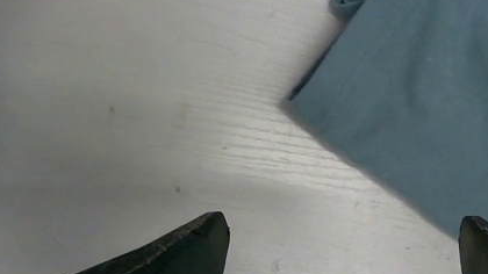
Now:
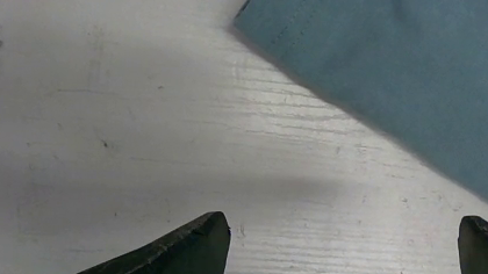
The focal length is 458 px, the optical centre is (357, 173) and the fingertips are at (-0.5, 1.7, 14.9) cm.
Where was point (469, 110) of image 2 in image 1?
[462, 178]
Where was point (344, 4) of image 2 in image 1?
[370, 92]
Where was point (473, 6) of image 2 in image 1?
[467, 98]
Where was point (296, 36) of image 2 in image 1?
[333, 115]
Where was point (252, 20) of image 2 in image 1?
[302, 102]
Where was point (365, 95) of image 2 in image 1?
[382, 162]
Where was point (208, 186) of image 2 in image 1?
[252, 227]
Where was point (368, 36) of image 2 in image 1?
[387, 117]
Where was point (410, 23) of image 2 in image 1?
[419, 109]
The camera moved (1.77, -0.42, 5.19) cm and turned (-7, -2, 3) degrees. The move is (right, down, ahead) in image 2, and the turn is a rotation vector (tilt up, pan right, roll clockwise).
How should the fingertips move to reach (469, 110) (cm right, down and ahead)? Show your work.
Same point in image 1: (462, 178)
Lens distortion: small
With the camera's turn undone = (462, 178) rotated by (7, 2, -3) degrees = (478, 116)
Shift in x = 478 - 469 = 9 px, too small to triangulate
Depth ~ 21.4 cm
Right of the camera = (x - centre x) * depth / focal length = (469 - 357) * 21.4 / 458 = 5.2 cm
Down from the camera = (y - centre y) * depth / focal length = (110 - 173) * 21.4 / 458 = -2.9 cm
Offset = (right, down, depth) - fingertips = (5.2, -2.9, 21.4) - (-0.5, 1.7, 14.9) = (5.7, -4.6, 6.5) cm
Between the fingers? no
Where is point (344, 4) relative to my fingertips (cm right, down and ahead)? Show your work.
Same point in image 1: (370, 92)
Lens distortion: small
With the camera's turn undone = (370, 92) rotated by (7, 2, -3) degrees = (381, 32)
Shift in x = 381 - 344 = 37 px
Pixels from centre = 381 - 357 = 24 px
Depth = (focal length * move right - pixels from centre * move ahead) / shift = (458 * 1.77 - 24 * 5.19) / 37 = (810.66 - 124.56) / 37 = 686.1 / 37 = 18.5 cm
Right of the camera = (x - centre x) * depth / focal length = (344 - 357) * 18.5 / 458 = -0.5 cm
Down from the camera = (y - centre y) * depth / focal length = (4 - 173) * 18.5 / 458 = -6.8 cm
Offset = (right, down, depth) - fingertips = (-0.5, -6.8, 18.5) - (-0.5, 1.7, 14.9) = (0.0, -8.5, 3.6) cm
Between the fingers? no
